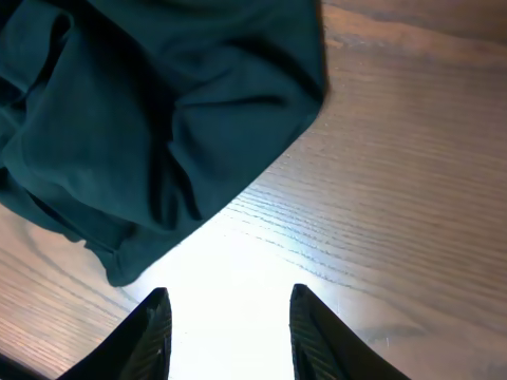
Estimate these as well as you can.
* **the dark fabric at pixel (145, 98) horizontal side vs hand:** left
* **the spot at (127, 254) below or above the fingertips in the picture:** above
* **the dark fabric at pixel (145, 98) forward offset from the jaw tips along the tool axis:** 18.5 centimeters
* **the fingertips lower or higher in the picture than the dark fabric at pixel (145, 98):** lower
